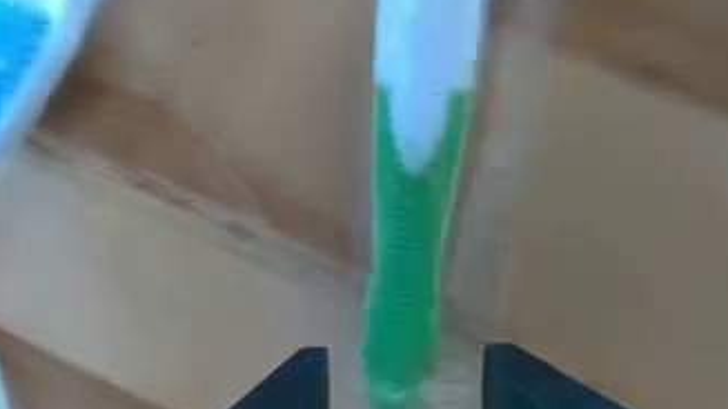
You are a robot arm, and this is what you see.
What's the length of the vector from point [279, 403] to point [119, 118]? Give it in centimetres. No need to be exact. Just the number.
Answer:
6
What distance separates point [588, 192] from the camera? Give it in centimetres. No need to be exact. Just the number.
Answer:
11
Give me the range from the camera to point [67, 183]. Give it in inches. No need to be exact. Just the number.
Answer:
5
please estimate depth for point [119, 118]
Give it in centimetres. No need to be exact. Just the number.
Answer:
12
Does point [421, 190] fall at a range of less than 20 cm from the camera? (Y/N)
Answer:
Y
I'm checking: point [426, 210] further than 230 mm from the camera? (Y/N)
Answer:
N
